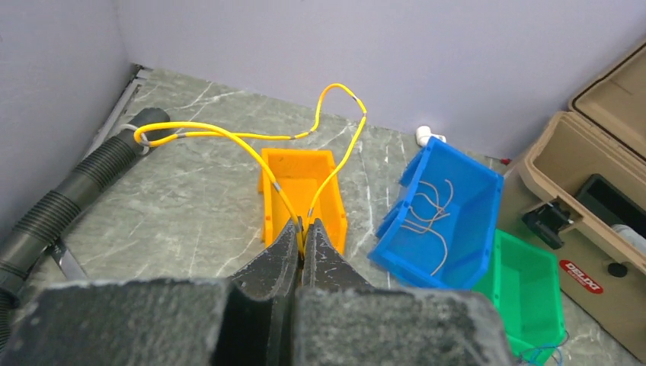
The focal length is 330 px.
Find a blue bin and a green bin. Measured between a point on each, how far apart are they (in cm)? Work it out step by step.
Blue bin: pixel (409, 251), depth: about 58.6 cm
Green bin: pixel (519, 284), depth: about 60.9 cm
Offset across the image: about 22.3 cm
Depth offset = 60.9 - 58.6 = 2.3 cm
Total distance = sqrt(offset across the image^2 + depth offset^2) = sqrt(22.3^2 + 2.3^2) = 22.4 cm
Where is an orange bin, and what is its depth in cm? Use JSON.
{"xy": [302, 168], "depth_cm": 57.3}
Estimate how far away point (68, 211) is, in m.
0.441
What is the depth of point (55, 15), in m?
0.436
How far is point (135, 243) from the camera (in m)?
0.475
